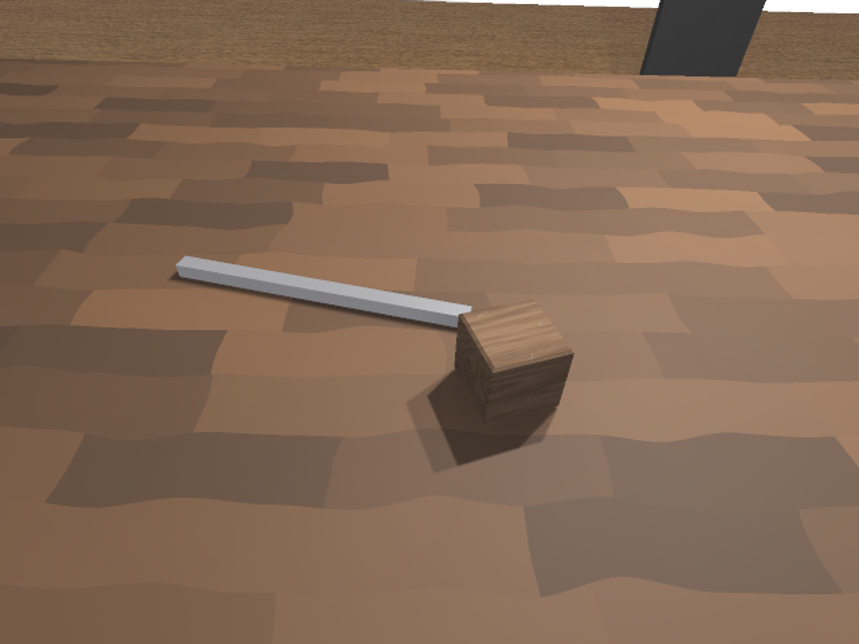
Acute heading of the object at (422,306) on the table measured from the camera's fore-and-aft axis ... 78 deg
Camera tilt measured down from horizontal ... 42 deg
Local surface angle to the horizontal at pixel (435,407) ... 0 deg
